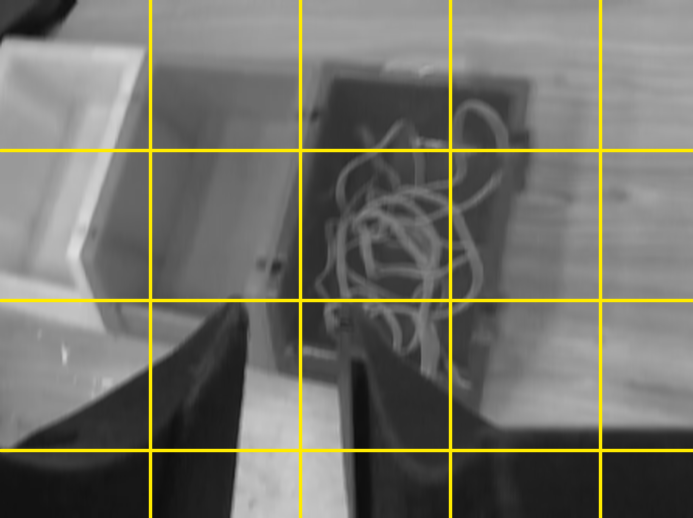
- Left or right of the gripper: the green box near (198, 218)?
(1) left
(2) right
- (1)
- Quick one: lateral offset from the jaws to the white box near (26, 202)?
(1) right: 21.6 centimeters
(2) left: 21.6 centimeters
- (2)
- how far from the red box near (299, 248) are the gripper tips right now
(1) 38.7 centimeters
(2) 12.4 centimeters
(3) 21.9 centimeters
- (3)
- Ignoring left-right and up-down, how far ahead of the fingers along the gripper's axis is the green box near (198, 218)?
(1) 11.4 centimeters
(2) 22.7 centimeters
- (2)
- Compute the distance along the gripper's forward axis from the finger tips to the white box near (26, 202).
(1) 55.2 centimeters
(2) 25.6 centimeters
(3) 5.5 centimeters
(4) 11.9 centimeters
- (2)
